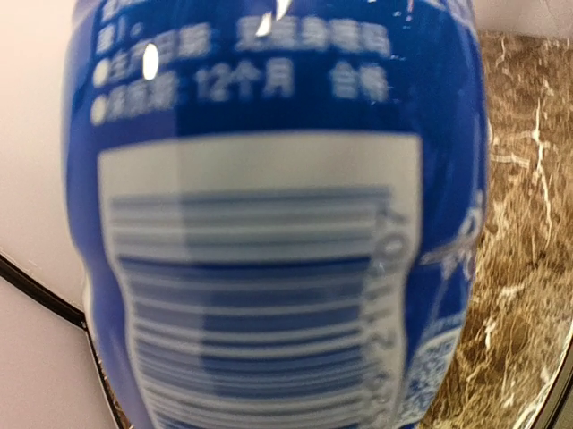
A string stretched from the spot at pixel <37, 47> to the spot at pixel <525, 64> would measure 94.8 cm.
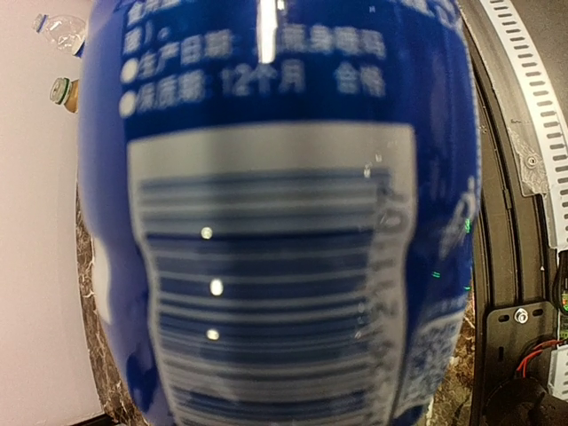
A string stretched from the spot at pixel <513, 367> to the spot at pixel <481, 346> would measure 4.2 cm.
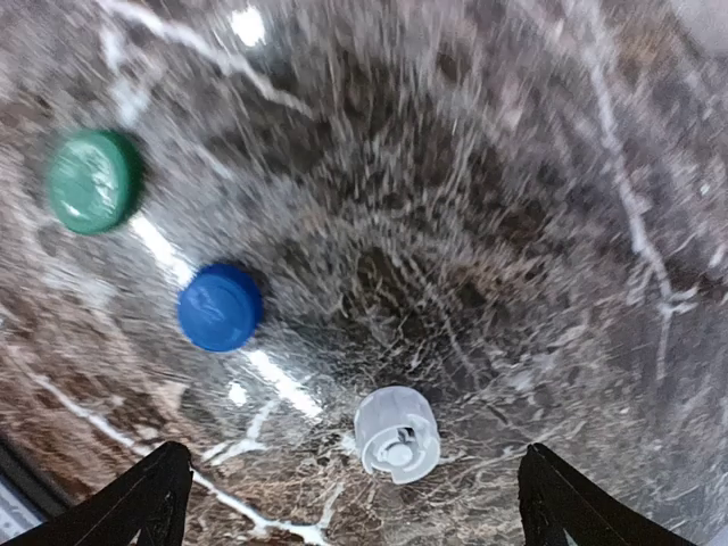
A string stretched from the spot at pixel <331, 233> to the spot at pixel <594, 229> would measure 10.2 cm.
